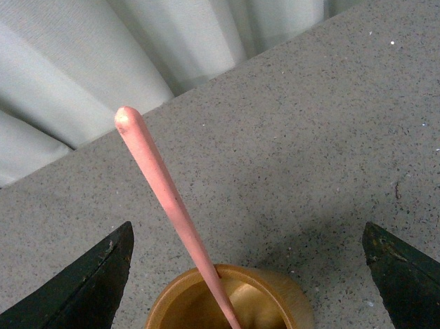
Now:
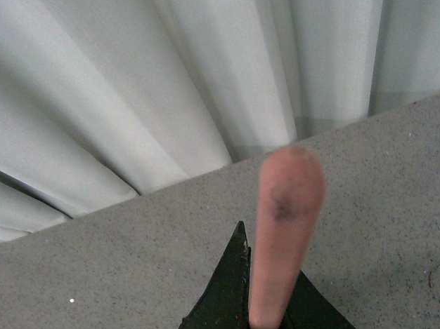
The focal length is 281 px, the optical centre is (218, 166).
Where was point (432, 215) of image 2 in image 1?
[398, 120]
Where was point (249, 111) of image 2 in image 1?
[176, 23]
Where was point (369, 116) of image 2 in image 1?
[324, 20]
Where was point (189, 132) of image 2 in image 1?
[104, 57]
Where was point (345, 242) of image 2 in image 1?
[303, 165]
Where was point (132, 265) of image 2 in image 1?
[71, 228]
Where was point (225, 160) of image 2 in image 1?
[166, 96]
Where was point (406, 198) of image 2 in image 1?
[369, 106]
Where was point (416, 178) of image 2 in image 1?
[379, 82]
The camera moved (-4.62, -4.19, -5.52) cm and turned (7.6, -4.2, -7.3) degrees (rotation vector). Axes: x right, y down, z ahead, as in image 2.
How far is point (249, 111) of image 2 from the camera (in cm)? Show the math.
Match in image 1: (176, 23)
Lens distortion: small
Without the rotation = (176, 23) rotated by (-7.6, 4.2, 7.3) degrees = (214, 65)
Shift in y = 65 - 111 = -46 px
Pixels from centre = 65 - 166 = -101 px
Depth = (focal length * move down - pixels from centre * move ahead) / shift = (281 * (-4.19) - (-101) * (-5.52)) / (-46) = (-1177.39 - 557.52) / (-46) = -1734.91 / (-46) = 37.7 cm
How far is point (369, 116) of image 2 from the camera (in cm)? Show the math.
Match in image 1: (324, 20)
Lens distortion: small
Without the rotation = (324, 20) rotated by (-7.6, 4.2, 7.3) degrees = (357, 76)
Shift in y = 76 - 116 = -40 px
Pixels from centre = 76 - 166 = -90 px
Depth = (focal length * move down - pixels from centre * move ahead) / shift = (281 * (-4.19) - (-90) * (-5.52)) / (-40) = (-1177.39 - 496.8) / (-40) = -1674.19 / (-40) = 41.9 cm
